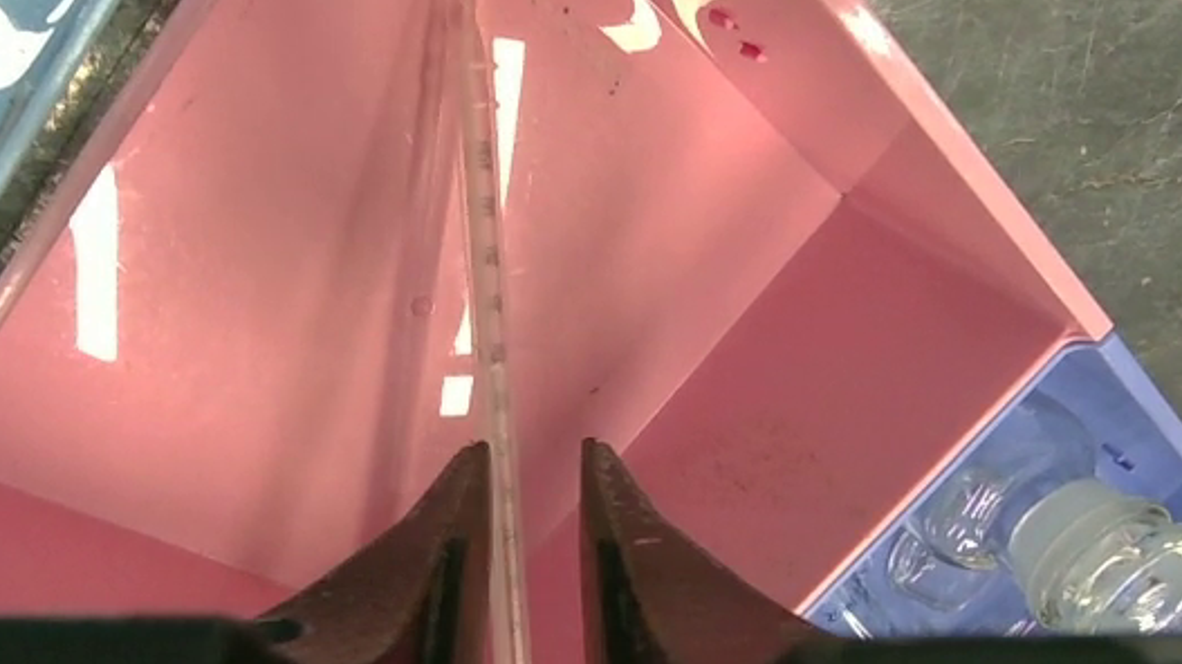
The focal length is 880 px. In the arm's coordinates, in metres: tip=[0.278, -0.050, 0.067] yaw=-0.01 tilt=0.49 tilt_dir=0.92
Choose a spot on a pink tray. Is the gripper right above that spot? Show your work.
Pink tray: pixel (759, 418)
Going straight down, the gripper lands at: (459, 322)
Error right in the picture: about 0.063 m
Error up in the picture: about -0.022 m
Picture right, in the arm's axes = (cos(yaw), sin(yaw)) = (cos(-0.01), sin(-0.01)) = (1.000, -0.010)
Picture up, in the arm's axes = (-sin(yaw), cos(yaw)) = (0.010, 1.000)
Move = error right * picture right + error up * picture up = 0.063 * (1.000, -0.010) + (-0.022) * (0.010, 1.000) = (0.063, -0.023) m
Goal = tip + move = (0.278, -0.050) + (0.063, -0.023) = (0.341, -0.073) m
Distance to move = sqrt(0.063^2 + (-0.023)^2) = 0.067 m
Lined up (within 0.02 m)? 0.067 >= 0.02, so no
